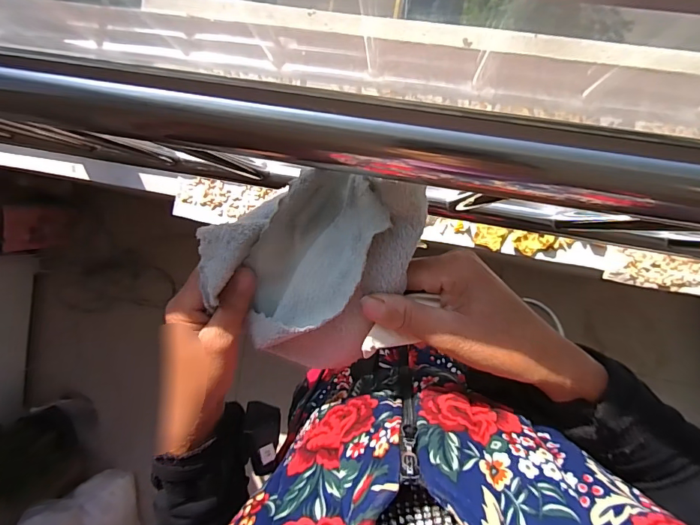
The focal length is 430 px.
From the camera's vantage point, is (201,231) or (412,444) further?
(201,231)

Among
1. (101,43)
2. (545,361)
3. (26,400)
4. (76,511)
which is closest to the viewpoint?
(545,361)

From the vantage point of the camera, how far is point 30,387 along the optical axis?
142.2cm

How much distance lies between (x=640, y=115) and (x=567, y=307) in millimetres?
786

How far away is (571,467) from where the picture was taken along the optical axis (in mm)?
243

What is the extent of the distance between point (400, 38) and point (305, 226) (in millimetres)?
492

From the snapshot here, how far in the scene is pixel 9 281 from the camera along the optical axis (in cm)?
126.7

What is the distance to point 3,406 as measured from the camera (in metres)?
1.327

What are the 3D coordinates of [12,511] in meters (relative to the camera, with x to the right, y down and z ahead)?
(-0.944, 0.697, 1.171)

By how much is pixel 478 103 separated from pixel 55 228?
1274 millimetres

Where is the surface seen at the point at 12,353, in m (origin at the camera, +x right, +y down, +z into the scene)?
(-1.075, 0.290, 1.332)

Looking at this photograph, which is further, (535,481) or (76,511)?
(76,511)

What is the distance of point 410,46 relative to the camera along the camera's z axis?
664mm

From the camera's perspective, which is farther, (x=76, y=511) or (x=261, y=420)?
(x=76, y=511)

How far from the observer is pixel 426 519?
23.5cm

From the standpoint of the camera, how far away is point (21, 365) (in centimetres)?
137.1

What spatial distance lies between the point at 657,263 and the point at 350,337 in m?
0.601

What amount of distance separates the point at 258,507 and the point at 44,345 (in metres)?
1.535

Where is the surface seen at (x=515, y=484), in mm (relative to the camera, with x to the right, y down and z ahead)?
(87, 117, 227)

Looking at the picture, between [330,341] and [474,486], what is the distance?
0.123 metres

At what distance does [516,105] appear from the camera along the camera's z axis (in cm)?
67.0

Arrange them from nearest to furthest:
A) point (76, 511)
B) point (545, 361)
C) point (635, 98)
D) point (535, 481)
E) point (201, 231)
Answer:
1. point (535, 481)
2. point (545, 361)
3. point (201, 231)
4. point (635, 98)
5. point (76, 511)

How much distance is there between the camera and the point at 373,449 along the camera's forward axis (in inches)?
9.82
